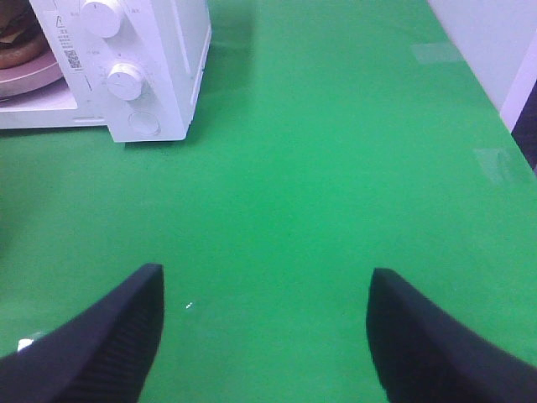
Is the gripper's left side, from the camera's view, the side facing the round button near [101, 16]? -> yes
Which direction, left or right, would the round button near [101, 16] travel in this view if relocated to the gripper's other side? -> right
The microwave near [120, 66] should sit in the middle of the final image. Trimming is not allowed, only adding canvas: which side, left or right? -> left
